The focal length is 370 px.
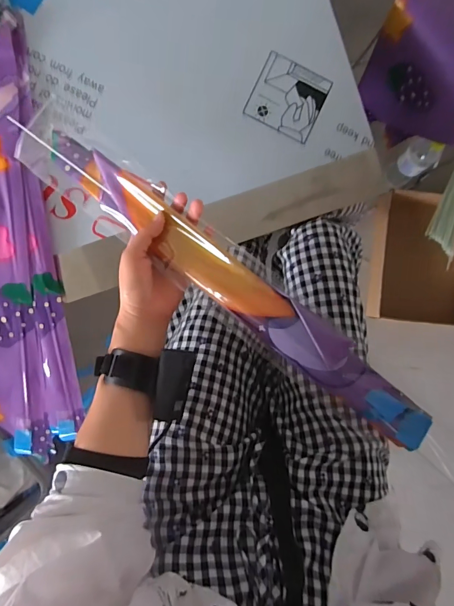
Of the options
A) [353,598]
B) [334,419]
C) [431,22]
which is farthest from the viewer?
[431,22]

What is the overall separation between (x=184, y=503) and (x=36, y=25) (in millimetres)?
603

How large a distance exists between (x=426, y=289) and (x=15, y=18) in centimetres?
114.4

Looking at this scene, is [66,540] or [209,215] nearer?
[66,540]

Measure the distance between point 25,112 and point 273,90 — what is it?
318mm

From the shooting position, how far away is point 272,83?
0.495m

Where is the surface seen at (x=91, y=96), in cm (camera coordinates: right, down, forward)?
(-17.4, -26.6, 47.7)

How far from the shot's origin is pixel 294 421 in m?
0.468

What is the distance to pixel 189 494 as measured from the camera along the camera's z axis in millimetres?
403

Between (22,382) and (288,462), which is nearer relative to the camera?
(288,462)

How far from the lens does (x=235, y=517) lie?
15.45 inches

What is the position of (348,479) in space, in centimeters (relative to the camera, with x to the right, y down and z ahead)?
(13.7, 19.9, 42.0)

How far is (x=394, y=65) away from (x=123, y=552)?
76.5 centimetres

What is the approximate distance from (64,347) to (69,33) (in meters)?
0.400

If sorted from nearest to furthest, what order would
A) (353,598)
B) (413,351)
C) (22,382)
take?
(353,598) → (22,382) → (413,351)

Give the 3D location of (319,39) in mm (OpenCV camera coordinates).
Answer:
(124, -353, 496)

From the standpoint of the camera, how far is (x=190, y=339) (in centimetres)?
47.5

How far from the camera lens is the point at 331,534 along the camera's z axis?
39.5cm

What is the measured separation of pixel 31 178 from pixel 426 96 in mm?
623

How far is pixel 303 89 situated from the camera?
49.6 centimetres

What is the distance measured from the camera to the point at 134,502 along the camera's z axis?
347mm

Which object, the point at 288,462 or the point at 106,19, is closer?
the point at 288,462

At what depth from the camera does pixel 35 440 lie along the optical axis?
1.611 feet
